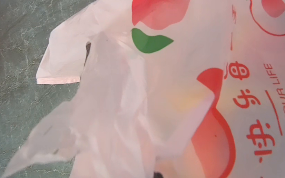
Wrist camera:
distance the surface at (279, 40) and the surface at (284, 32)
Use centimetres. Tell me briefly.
Close to 0.9 cm.
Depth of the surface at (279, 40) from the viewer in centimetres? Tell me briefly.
Somewhere near 19.6 cm.
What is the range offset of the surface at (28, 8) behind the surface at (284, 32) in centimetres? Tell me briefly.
Approximately 20.3 cm.
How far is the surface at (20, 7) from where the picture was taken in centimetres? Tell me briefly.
Estimated at 41.2 cm.
